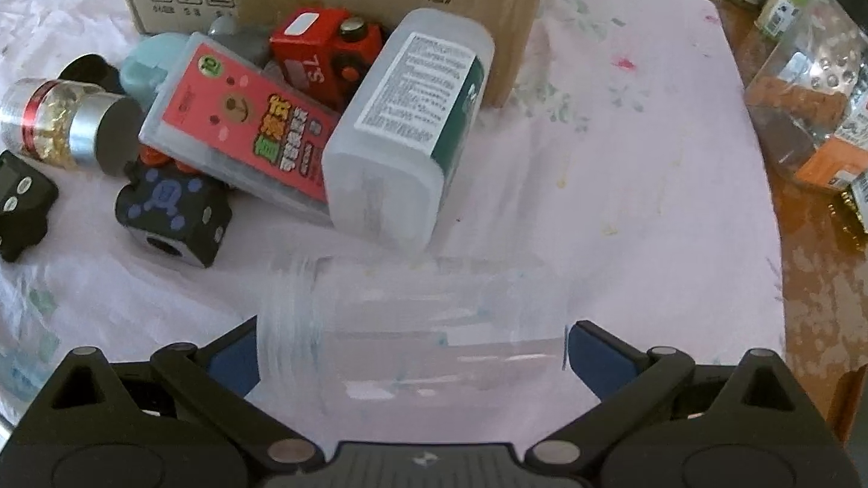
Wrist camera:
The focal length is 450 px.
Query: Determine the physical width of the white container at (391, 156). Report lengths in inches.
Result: That'd be about 1.6 inches.
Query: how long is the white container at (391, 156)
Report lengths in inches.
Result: Approximately 3.8 inches.
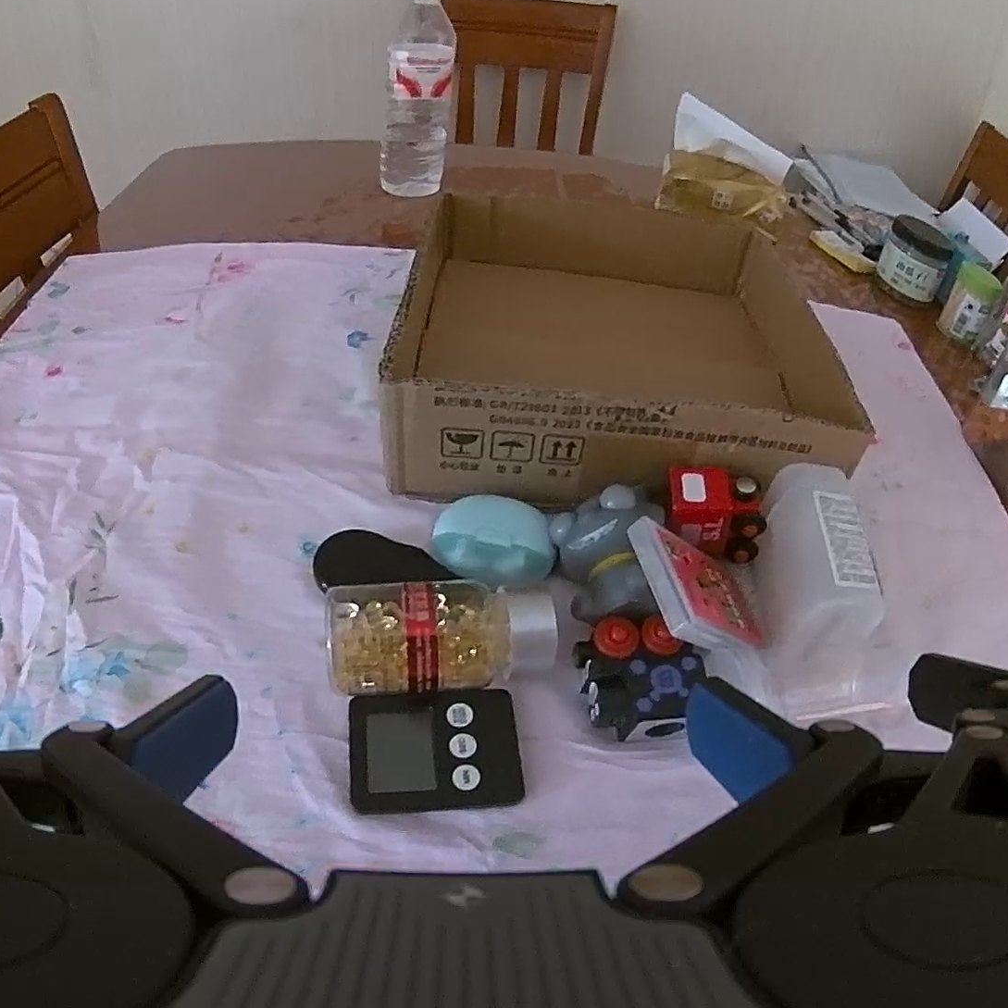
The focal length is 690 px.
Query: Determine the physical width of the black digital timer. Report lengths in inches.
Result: That'd be about 2.7 inches.
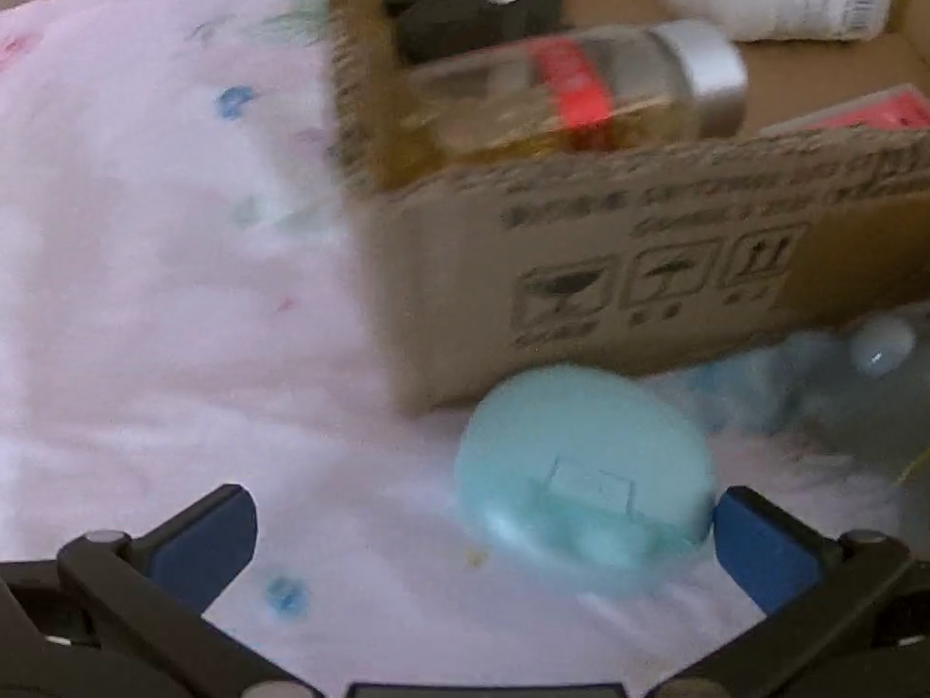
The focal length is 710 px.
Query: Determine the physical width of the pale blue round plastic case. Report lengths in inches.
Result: That'd be about 2.2 inches.
